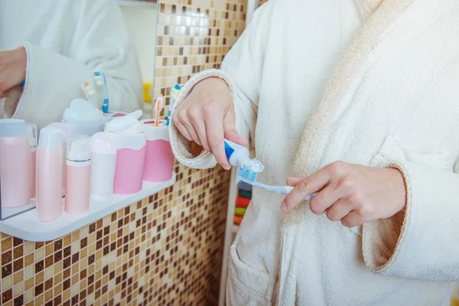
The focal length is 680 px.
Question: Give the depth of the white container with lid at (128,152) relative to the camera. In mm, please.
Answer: approximately 1099 mm

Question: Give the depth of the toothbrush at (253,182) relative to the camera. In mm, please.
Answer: approximately 952 mm

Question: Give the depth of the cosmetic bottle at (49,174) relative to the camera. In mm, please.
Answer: approximately 959 mm

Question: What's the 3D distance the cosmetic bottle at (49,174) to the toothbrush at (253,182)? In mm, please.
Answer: approximately 289 mm

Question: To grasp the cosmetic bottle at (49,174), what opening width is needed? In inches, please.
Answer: approximately 1.4 in

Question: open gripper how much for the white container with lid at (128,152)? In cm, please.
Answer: approximately 4.6 cm

